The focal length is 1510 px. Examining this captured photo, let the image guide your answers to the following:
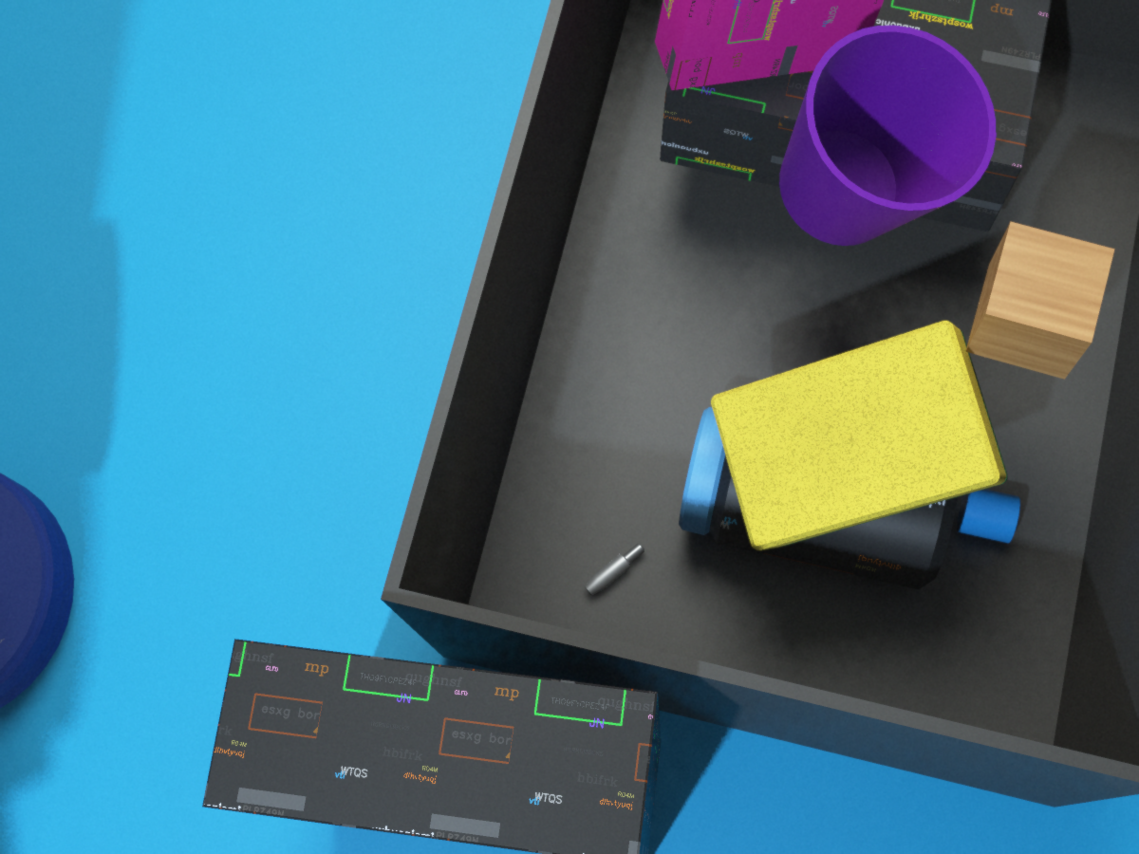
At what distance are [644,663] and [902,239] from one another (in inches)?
12.68

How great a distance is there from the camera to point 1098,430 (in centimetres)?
75.5

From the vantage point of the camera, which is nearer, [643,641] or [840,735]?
[840,735]

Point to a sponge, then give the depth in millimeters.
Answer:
(858, 436), 643 millimeters

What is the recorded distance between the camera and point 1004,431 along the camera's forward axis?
757mm

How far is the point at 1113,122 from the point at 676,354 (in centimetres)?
26.6

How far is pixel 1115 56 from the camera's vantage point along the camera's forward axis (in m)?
0.807

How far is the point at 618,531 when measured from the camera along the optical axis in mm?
756

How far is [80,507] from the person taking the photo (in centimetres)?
78.0

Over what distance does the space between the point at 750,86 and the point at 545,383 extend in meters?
0.184

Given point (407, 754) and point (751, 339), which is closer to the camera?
point (407, 754)

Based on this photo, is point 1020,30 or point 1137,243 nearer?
point 1020,30

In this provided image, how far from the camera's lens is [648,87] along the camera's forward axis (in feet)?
2.703

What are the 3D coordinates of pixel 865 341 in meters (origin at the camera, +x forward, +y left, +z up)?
(0.775, -0.152, 0.044)

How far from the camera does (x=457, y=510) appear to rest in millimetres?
667

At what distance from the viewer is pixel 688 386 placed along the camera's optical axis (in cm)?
77.5

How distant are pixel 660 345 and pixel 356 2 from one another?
0.886 feet

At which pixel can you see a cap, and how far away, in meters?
(989, 514), 0.723 meters

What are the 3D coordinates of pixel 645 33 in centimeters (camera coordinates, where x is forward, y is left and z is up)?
(83.3, -4.2, 21.8)
